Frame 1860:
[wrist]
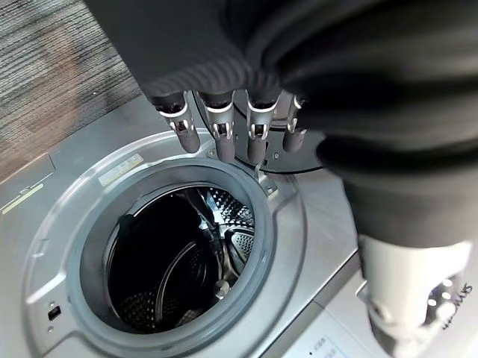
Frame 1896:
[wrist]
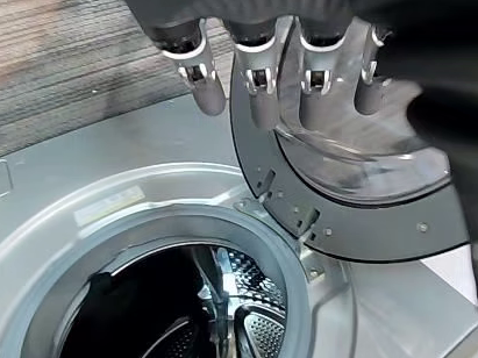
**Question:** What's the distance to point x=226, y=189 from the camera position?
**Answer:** 51.8cm

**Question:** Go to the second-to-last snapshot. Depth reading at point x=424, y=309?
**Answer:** 7.2cm

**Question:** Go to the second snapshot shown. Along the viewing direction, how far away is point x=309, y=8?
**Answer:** 7.9cm

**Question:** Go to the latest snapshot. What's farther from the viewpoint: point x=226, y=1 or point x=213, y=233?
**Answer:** point x=213, y=233

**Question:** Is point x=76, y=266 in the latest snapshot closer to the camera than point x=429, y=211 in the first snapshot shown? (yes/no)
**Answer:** no

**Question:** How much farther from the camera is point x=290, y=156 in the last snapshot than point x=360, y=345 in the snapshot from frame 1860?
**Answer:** 16.4cm

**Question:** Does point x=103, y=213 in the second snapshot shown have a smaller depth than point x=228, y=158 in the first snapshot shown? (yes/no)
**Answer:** no

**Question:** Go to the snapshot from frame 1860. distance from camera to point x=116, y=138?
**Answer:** 46.9cm

